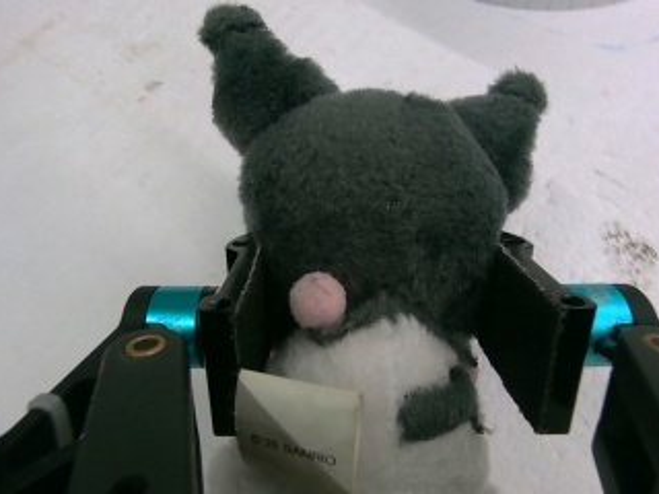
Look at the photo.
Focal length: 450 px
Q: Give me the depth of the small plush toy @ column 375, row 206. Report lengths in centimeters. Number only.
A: 7.9
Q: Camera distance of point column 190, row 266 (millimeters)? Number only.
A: 172
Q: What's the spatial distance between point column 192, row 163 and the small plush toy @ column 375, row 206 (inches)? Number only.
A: 5.4
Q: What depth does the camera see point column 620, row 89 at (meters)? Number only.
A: 0.191
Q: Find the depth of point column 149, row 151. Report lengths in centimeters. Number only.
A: 20.2
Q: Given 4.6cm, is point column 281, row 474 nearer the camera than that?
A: no
